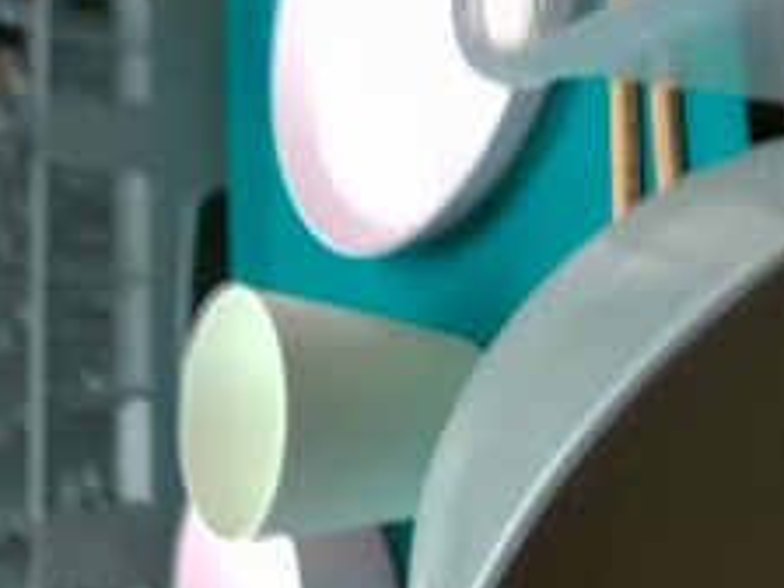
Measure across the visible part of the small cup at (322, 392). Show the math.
Actual size ≈ 6.6 cm
Edges: (288, 535), (342, 310)
Size in pixels = √((342 − 288)² + (535 − 310)²) = 231 px
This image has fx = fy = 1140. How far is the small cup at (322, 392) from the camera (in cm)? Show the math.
Depth = focal length × actual size / size in pixels = 1140 × 6.6 / 231 = 32.6 cm
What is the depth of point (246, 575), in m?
0.47
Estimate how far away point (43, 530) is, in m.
0.47
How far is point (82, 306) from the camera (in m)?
0.50
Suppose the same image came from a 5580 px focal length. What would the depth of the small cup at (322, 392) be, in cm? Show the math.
Depth = focal length × actual size / size in pixels = 5580 × 6.6 / 231 = 159.4 cm
